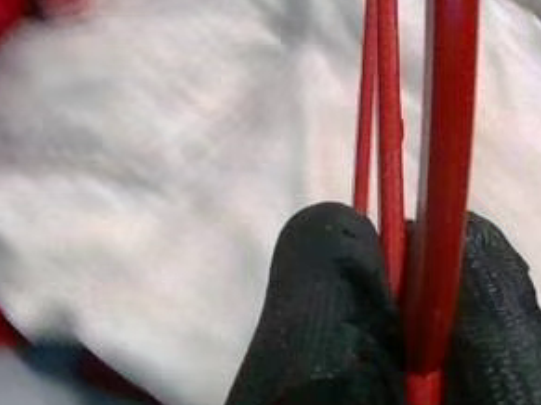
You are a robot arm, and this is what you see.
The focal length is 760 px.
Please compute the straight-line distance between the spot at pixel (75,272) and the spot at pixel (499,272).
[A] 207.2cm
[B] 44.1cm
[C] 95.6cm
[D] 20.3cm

[D] 20.3cm

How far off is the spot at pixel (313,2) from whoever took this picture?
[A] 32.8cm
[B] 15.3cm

[A] 32.8cm

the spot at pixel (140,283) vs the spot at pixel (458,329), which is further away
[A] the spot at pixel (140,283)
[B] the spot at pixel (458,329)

[A] the spot at pixel (140,283)

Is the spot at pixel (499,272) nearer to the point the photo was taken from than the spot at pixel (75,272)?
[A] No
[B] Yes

[B] Yes

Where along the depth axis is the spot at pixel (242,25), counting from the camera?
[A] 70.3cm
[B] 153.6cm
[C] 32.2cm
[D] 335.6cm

[C] 32.2cm

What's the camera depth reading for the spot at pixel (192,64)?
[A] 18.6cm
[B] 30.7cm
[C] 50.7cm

[B] 30.7cm

